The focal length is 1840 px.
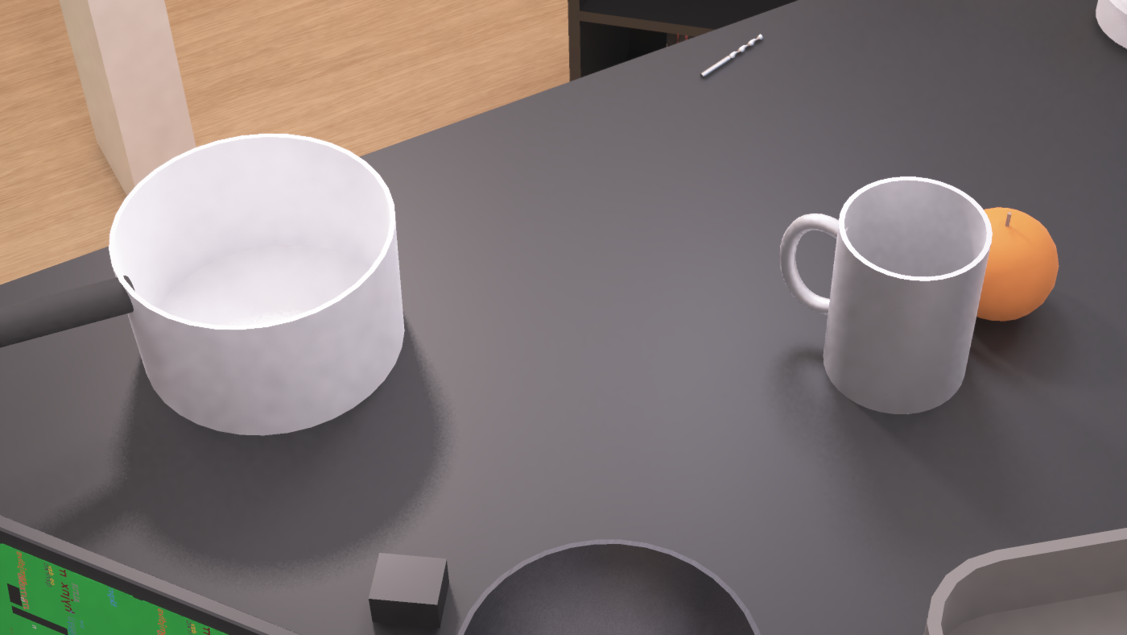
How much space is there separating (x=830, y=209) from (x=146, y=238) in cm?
44.9

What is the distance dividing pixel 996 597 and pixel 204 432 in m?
0.47

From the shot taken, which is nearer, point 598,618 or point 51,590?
point 51,590

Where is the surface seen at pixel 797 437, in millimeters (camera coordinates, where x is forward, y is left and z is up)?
(1099, -140, -71)

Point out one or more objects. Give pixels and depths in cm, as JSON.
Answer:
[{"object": "block", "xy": [409, 590], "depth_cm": 100.0}]

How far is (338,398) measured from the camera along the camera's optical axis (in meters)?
1.11

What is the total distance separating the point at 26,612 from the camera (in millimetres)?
848

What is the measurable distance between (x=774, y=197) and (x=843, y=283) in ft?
0.62

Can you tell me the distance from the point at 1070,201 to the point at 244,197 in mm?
549

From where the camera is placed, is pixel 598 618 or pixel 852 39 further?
pixel 852 39

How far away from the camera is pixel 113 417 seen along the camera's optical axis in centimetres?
112.1

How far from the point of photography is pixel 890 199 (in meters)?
1.10

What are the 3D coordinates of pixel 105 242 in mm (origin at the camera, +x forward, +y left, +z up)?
(2608, 648, 107)

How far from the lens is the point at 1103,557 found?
3.233 feet

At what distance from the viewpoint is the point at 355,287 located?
3.478 ft

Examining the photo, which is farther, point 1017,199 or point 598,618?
point 1017,199

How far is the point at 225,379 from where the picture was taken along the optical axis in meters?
1.07

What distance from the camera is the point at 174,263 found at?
1182 mm
